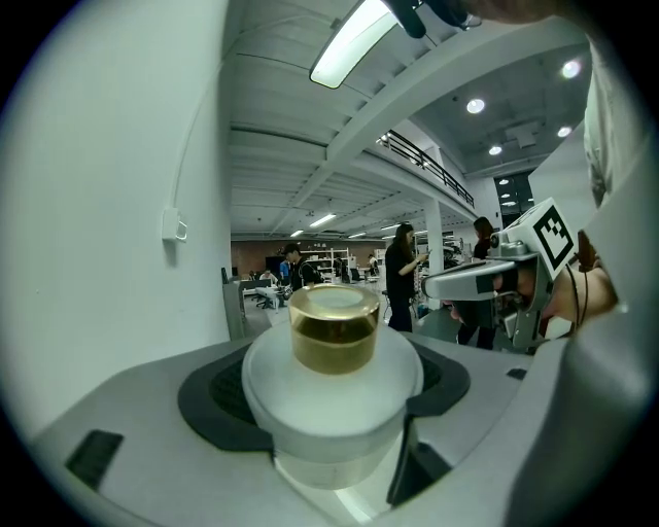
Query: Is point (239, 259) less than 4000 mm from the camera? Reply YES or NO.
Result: NO
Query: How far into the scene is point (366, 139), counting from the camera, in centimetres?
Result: 124.5
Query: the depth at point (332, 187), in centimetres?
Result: 270.3
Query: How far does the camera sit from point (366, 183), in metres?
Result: 2.589
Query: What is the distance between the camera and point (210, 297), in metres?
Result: 0.756
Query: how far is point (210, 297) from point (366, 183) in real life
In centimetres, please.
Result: 278.8
